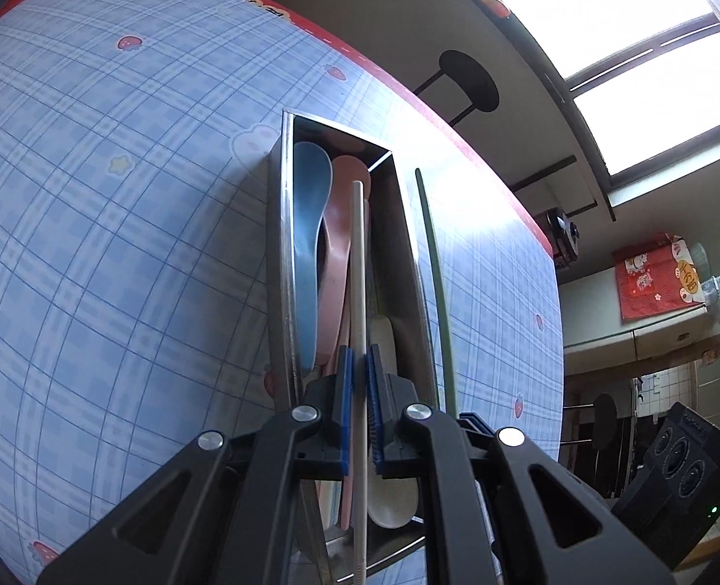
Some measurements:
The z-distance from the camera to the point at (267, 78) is 8.2 in.
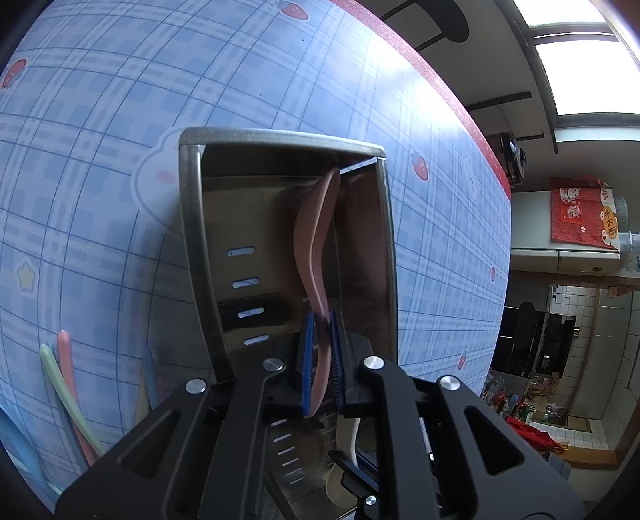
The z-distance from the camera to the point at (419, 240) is 8.2 in.
